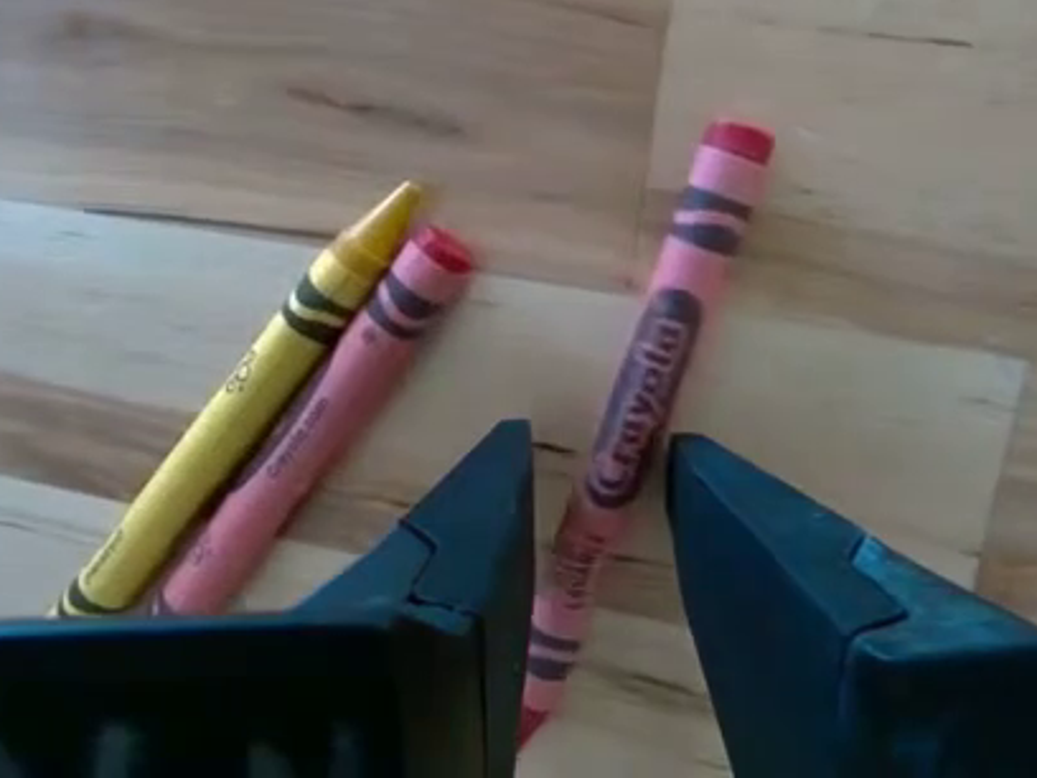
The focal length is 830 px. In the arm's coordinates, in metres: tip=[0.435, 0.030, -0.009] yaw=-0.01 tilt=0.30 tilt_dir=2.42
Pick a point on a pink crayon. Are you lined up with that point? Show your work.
Pink crayon: at (639, 400)
Spot straight below the gripper: (626, 460)
Gap right in the picture ~ 0.002 m
Gap up in the picture ~ 0.009 m
Picture right, in the arm's axes = (cos(yaw), sin(yaw)) = (cos(-0.01), sin(-0.01)) = (1.000, -0.010)
Picture up, in the arm's axes = (-sin(yaw), cos(yaw)) = (0.010, 1.000)
Move = gap right * picture right + gap up * picture up = 0.002 * (1.000, -0.010) + 0.009 * (0.010, 1.000) = (0.002, 0.009) m
New position = tip + move = (0.435, 0.030) + (0.002, 0.009) = (0.437, 0.039) m
Distance to move = sqrt(0.002**2 + 0.009**2) = 0.009 m
Lined up (within 0.02 m)? 0.009 < 0.02, so yes
